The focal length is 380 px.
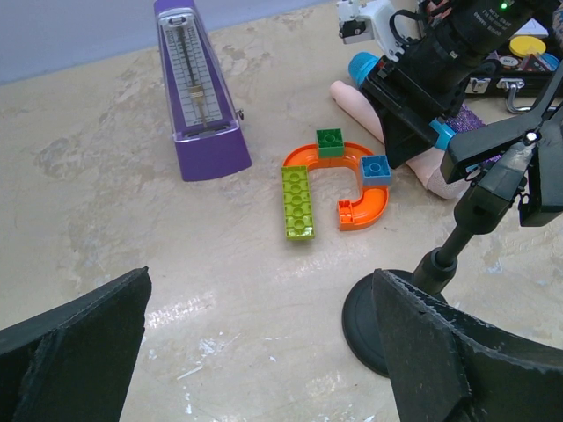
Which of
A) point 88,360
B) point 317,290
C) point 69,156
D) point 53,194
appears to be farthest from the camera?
point 69,156

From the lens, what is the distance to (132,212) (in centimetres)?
47.0

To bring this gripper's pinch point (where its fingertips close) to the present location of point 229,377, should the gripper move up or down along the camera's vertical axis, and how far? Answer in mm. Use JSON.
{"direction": "down", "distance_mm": 136}

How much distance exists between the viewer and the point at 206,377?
0.36 metres

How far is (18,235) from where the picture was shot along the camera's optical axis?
459mm

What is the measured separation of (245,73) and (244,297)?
0.37m

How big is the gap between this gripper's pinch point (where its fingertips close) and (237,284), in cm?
27.4

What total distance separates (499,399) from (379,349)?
1.037 ft

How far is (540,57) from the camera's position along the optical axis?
1.851 ft

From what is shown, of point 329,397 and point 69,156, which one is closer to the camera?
point 329,397

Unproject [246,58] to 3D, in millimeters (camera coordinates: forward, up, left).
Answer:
(626, 253, 58)

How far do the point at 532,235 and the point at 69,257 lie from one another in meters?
0.54

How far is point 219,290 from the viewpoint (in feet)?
1.35

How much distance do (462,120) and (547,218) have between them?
1.200 feet

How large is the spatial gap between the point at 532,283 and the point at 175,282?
387mm

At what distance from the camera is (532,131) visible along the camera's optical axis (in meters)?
0.15

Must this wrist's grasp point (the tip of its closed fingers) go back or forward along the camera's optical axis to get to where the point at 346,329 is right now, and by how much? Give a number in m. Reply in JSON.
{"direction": "forward", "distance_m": 0.228}

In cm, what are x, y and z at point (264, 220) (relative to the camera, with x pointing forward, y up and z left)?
(45.7, -1.1, 2.1)

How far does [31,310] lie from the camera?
0.41m

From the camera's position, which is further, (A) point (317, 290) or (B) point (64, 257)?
(B) point (64, 257)

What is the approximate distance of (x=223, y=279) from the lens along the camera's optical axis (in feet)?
1.37

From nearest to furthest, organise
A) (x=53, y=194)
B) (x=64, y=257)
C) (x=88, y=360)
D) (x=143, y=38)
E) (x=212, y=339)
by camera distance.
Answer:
(x=88, y=360)
(x=212, y=339)
(x=64, y=257)
(x=53, y=194)
(x=143, y=38)

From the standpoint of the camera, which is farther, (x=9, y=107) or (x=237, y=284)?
(x=9, y=107)

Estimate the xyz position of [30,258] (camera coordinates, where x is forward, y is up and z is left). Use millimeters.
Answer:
(441, -56, 296)

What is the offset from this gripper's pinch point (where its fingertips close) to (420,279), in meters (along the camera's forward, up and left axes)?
(0.134, -0.026, -0.112)

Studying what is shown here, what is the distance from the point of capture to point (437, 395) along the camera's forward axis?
88mm

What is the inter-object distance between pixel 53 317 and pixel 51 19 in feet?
2.24
